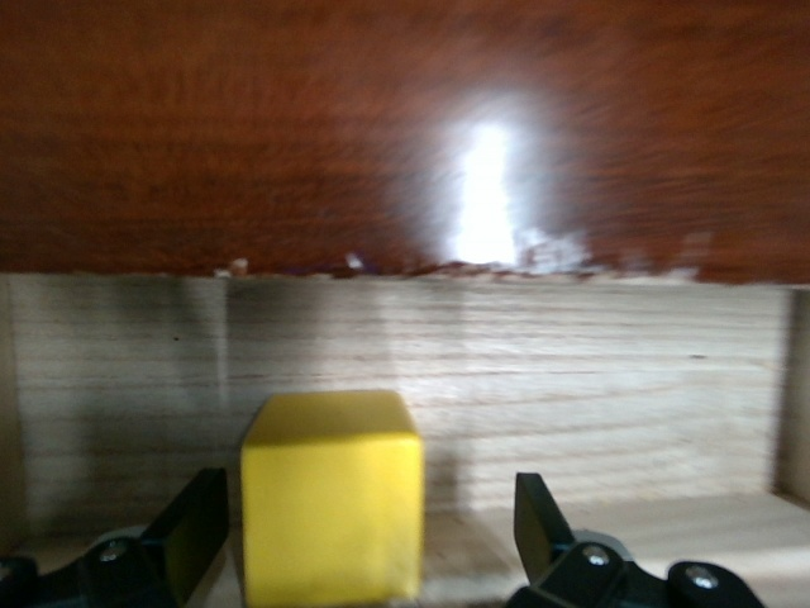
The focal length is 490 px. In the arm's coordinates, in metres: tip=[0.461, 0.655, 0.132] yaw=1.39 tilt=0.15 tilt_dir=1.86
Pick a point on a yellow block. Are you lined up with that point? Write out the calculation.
Yellow block: at (333, 469)
Where the gripper would land: (375, 484)
Gap right in the picture ~ -0.014 m
Gap up in the picture ~ 0.019 m
Picture right, in the arm's axes = (cos(yaw), sin(yaw)) = (cos(1.39), sin(1.39)) = (0.180, 0.984)
Picture up, in the arm's axes = (-sin(yaw), cos(yaw)) = (-0.984, 0.180)
Move = gap right * picture right + gap up * picture up = -0.014 * (0.180, 0.984) + 0.019 * (-0.984, 0.180) = (-0.021, -0.010) m
Goal = tip + move = (0.461, 0.655) + (-0.021, -0.010) = (0.440, 0.645) m
Distance to move = sqrt((-0.021)**2 + (-0.010)**2) = 0.023 m
Lined up (within 0.02 m)? 0.023 >= 0.02, so no
